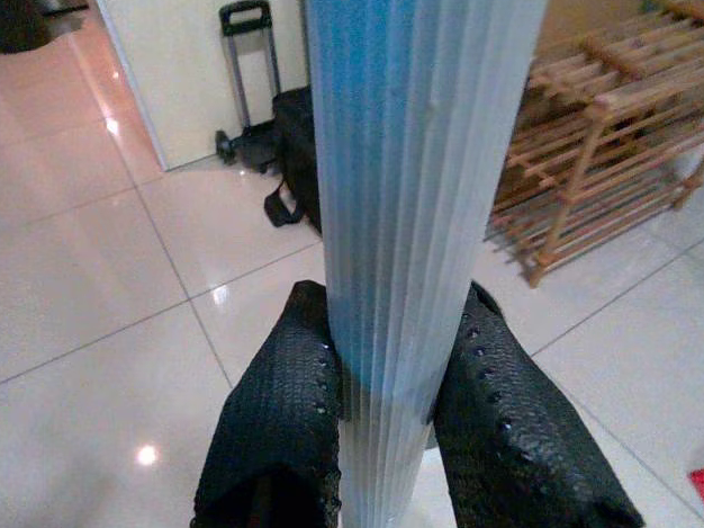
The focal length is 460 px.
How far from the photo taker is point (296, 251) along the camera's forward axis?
1089 mm

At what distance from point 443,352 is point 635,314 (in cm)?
103.9

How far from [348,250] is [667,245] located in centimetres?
123.6

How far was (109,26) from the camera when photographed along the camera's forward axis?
3.544 ft

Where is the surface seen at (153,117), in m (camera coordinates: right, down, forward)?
(-0.553, -0.407, 1.244)

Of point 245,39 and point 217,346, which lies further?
point 245,39

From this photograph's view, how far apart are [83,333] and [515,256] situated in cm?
97.8

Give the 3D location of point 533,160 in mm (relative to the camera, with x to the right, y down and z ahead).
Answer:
(381, -218, 946)

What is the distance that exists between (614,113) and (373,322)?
2.681 feet

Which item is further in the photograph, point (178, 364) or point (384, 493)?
point (178, 364)

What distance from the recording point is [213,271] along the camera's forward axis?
1.06 m

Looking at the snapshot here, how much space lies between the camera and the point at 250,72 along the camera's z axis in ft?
4.26

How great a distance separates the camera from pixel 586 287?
3.242 ft

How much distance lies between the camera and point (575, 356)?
2.898 ft

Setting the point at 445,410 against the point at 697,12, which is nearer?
the point at 445,410

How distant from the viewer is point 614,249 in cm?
105.7

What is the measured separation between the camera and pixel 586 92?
29.74 inches

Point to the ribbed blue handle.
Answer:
[417,196]
